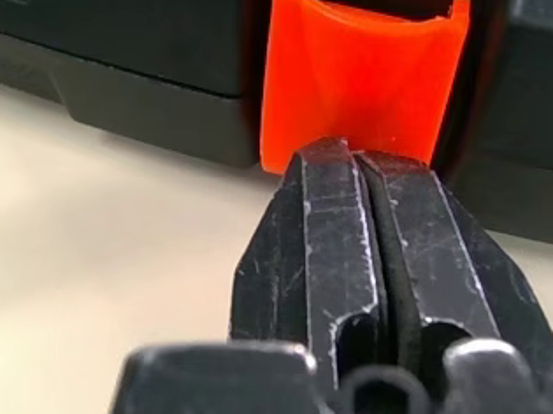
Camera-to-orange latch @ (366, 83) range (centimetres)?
9.8 cm
